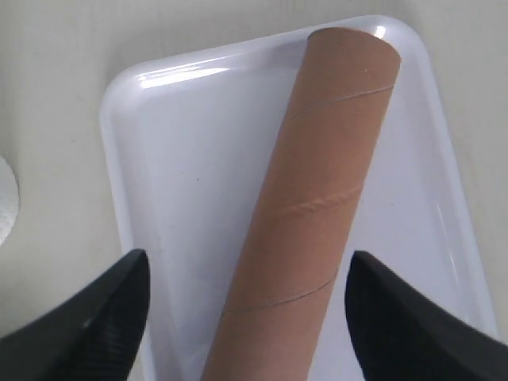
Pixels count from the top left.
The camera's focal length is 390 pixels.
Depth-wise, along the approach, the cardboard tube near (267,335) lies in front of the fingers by 1.6 in.
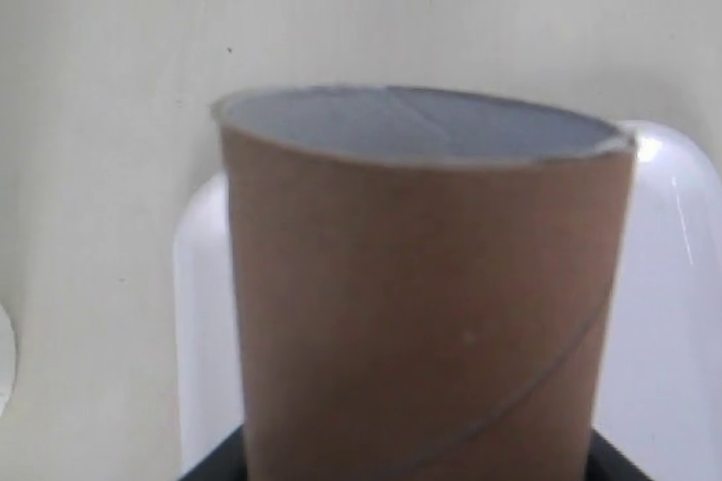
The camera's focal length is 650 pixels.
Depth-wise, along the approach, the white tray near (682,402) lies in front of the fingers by 3.8 in.
